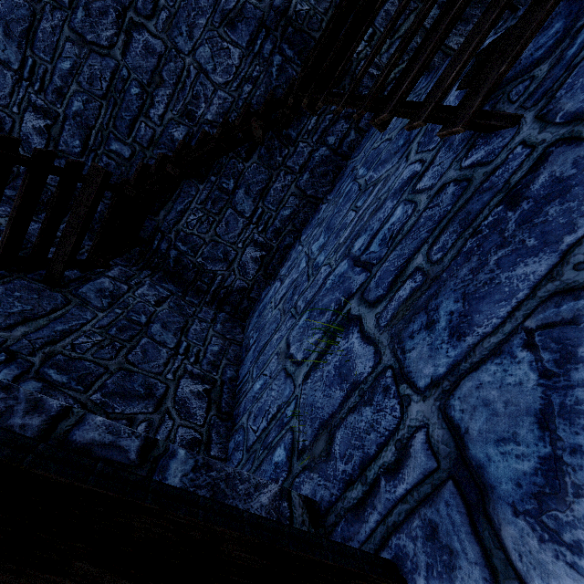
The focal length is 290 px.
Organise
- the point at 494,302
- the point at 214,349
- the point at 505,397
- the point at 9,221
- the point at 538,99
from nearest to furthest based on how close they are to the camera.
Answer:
the point at 505,397
the point at 494,302
the point at 538,99
the point at 9,221
the point at 214,349

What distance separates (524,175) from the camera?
1.82m

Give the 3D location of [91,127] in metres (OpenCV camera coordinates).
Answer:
(-4.13, -3.40, 6.03)

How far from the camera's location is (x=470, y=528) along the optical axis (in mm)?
1136

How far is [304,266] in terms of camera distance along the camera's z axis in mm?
5277

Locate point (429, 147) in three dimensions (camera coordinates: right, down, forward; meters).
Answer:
(1.53, -1.61, 3.25)

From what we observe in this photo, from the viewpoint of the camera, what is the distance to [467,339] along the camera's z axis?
62.0 inches

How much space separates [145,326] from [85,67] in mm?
5222

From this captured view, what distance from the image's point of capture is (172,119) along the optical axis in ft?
20.0

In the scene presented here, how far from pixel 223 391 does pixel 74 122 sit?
20.3 ft

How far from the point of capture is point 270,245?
7184 millimetres

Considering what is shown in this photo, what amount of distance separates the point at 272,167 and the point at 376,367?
18.7 ft

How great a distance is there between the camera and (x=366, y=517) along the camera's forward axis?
5.11 ft

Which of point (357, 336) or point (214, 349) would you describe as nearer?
point (357, 336)

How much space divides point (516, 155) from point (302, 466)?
272 cm

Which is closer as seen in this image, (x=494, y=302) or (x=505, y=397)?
(x=505, y=397)

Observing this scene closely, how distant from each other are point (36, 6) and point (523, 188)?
27.5ft

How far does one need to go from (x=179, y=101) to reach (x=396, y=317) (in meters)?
6.40

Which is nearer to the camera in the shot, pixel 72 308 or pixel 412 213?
pixel 412 213

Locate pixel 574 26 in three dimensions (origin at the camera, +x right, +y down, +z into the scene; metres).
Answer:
(2.06, -1.94, 2.13)

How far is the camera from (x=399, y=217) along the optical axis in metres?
3.01

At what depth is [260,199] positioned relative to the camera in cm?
680

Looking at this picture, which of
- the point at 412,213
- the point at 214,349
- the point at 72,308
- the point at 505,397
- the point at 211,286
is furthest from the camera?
the point at 211,286
